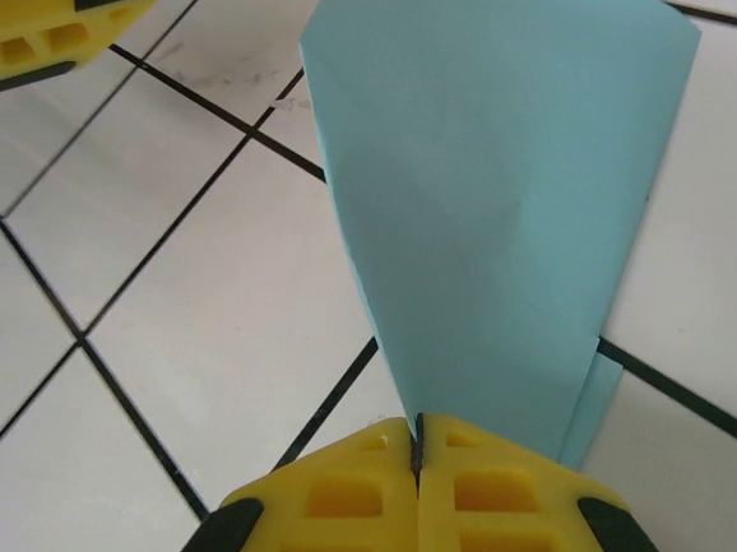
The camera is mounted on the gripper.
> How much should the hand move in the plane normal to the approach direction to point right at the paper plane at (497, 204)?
right by 22 mm; up by 25 mm
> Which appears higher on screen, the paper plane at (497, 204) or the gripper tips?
the paper plane at (497, 204)
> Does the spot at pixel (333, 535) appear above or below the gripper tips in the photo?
below
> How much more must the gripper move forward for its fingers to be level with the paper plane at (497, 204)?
61 mm
